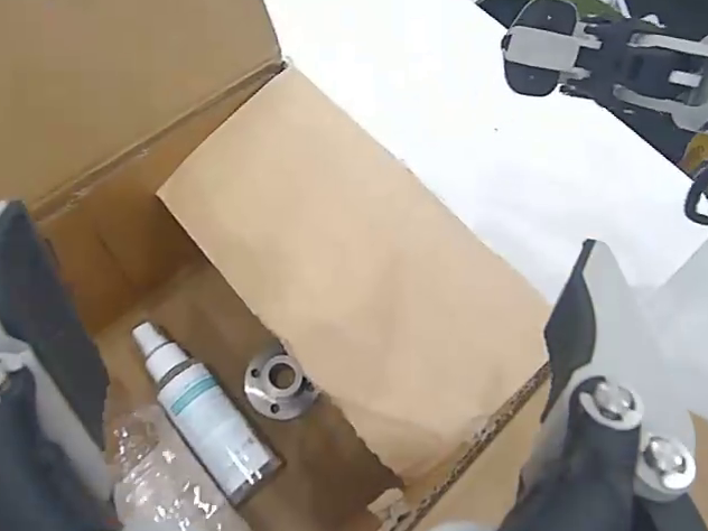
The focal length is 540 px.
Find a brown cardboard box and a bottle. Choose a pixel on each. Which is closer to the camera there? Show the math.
Brown cardboard box: pixel (91, 64), depth ≈ 28.2 cm
Bottle: pixel (205, 417), depth ≈ 35.4 cm
Depths: 28.2 < 35.4
Closer: brown cardboard box
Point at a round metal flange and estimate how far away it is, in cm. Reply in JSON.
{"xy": [275, 384], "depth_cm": 39.0}
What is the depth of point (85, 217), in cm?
32.0
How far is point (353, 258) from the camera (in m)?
0.301
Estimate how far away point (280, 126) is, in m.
0.335
